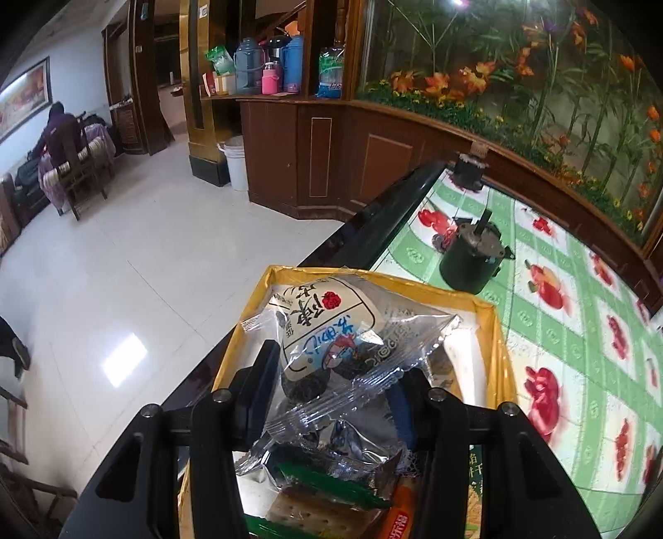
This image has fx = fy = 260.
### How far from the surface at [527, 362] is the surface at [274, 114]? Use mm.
1406 millimeters

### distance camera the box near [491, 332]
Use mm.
172 millimeters

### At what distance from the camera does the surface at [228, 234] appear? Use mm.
1432 millimeters

